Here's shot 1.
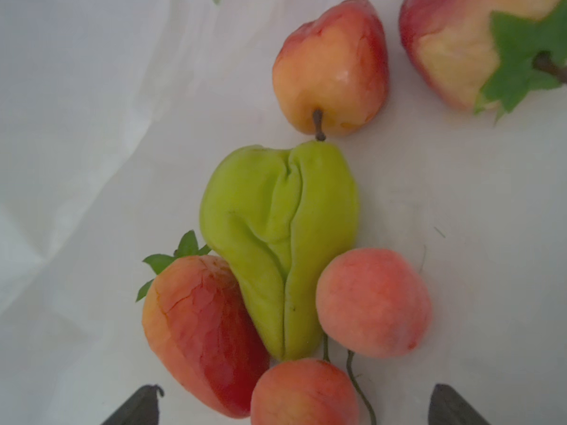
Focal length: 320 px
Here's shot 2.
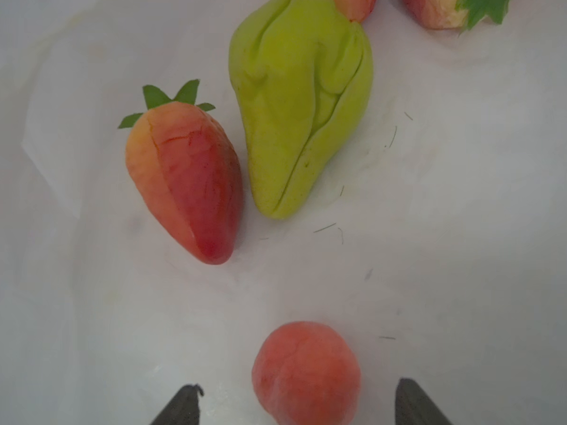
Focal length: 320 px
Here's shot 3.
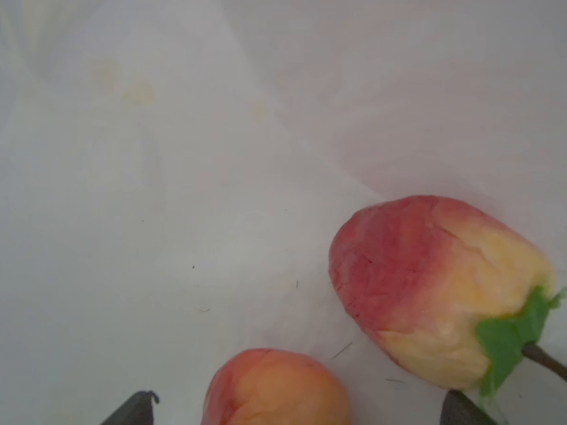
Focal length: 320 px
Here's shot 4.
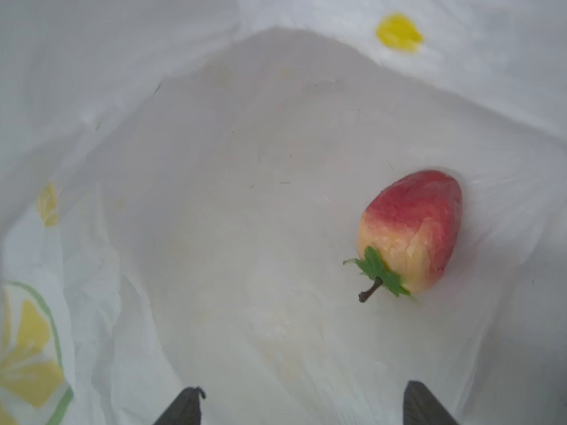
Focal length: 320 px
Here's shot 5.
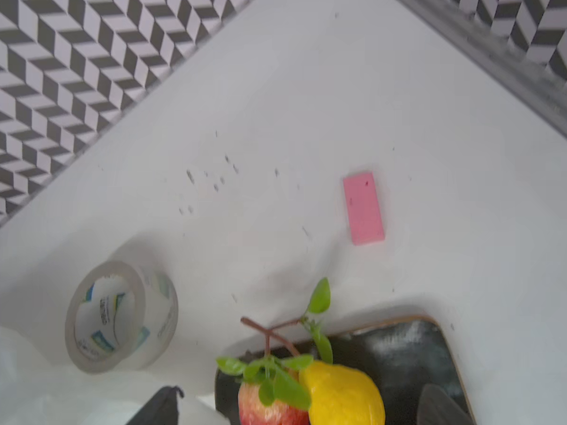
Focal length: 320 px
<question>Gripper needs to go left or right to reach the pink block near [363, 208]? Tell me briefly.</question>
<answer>My answer: right.</answer>
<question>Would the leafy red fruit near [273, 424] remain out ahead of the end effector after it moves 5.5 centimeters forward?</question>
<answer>yes</answer>
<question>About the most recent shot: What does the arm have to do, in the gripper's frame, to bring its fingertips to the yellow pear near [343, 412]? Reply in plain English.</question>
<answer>4.9 centimeters right, 11.4 centimeters down and 7.0 centimeters forward to reach the yellow pear near [343, 412].</answer>
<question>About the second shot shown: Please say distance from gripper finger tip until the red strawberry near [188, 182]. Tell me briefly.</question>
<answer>About 8.2 centimeters.</answer>
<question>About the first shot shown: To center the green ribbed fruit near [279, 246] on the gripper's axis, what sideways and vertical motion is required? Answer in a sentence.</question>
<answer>Jog 0.5 centimeters right and 2.3 centimeters up.</answer>
